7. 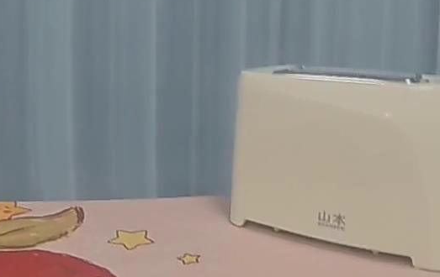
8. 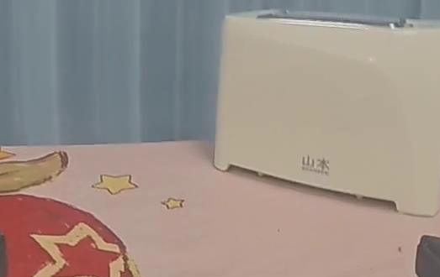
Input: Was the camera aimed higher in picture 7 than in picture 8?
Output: yes
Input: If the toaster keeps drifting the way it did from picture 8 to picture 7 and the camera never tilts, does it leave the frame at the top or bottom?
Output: bottom
